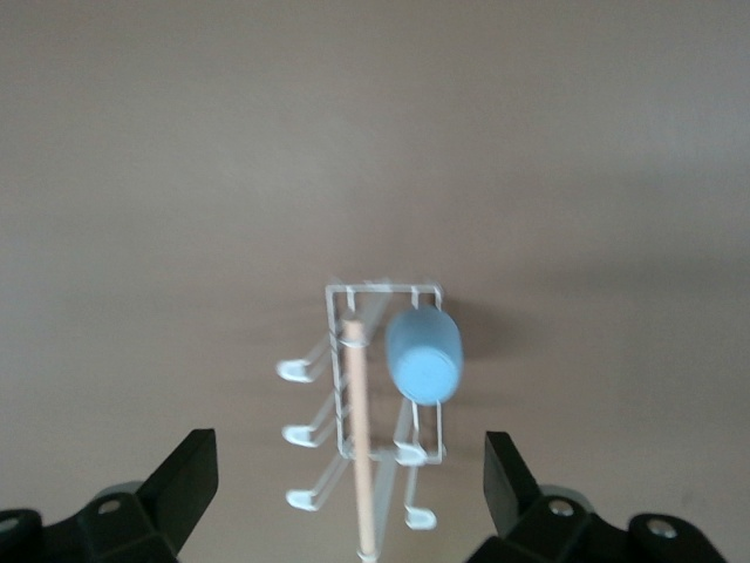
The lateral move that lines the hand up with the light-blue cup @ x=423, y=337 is 0.05m to the right.
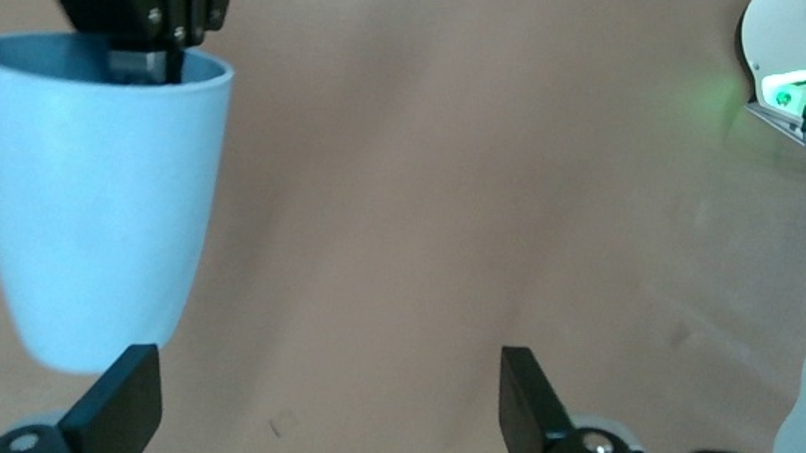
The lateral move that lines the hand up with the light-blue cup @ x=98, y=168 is 0.10m to the left.
